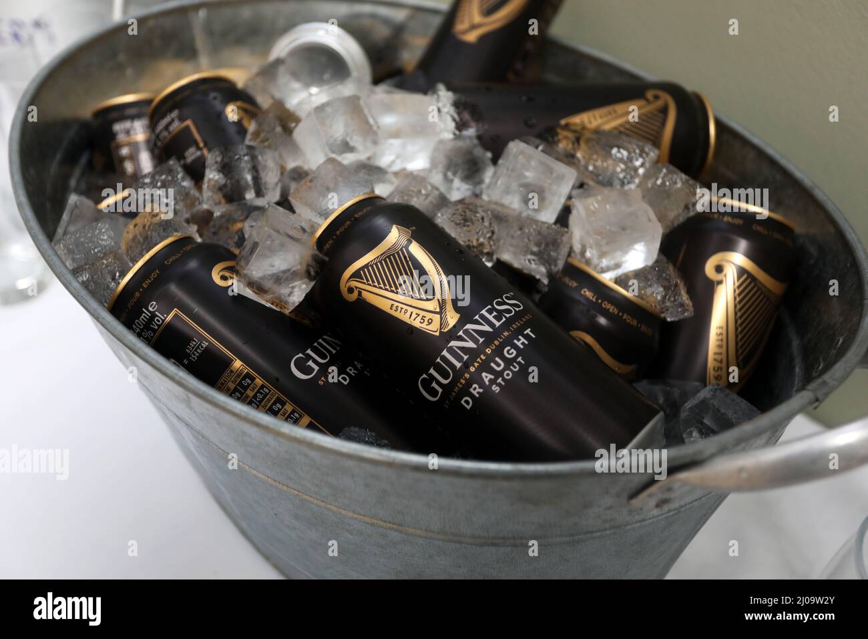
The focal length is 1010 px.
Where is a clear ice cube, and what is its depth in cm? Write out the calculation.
Pixel: (613, 230)
Edge pixels: (573, 197), (652, 262)
Apparent size = √((652 - 573)² + (262 - 197)²) = 102 px
Physical size ≈ 4.8 cm
Distance = focal length × physical size / apparent size = 1010 × 4.8 / 102 = 47.5 cm
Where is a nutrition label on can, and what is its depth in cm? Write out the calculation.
Pixel: (222, 367)
Edge pixels: (161, 326), (326, 430)
Apparent size = √((326 - 161)² + (430 - 326)²) = 195 px
Physical size ≈ 8.1 cm
Distance = focal length × physical size / apparent size = 1010 × 8.1 / 195 = 42.0 cm
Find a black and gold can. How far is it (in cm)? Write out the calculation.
Pixel: (467, 339)
Edge pixels: (318, 230), (623, 446)
Apparent size = √((623 - 318)² + (446 - 230)²) = 374 px
Physical size ≈ 15.0 cm
Distance = focal length × physical size / apparent size = 1010 × 15.0 / 374 = 40.5 cm
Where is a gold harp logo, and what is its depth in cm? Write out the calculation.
Pixel: (738, 315)
Edge pixels: (731, 387), (745, 258)
Apparent size = √((745 - 731)² + (387 - 258)²) = 130 px
Physical size ≈ 6.1 cm
Distance = focal length × physical size / apparent size = 1010 × 6.1 / 130 = 47.4 cm
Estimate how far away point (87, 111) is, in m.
0.583
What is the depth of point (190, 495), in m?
0.570
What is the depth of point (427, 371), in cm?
40.8
